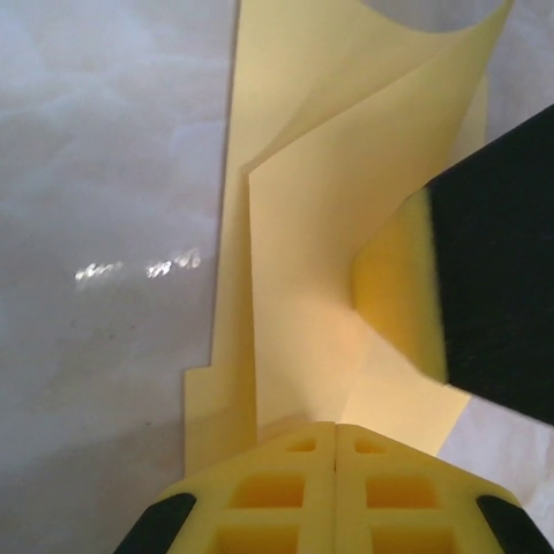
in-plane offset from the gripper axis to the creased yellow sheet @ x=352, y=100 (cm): right by 0.4, up by 6.2
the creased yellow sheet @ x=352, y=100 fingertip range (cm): 8.6
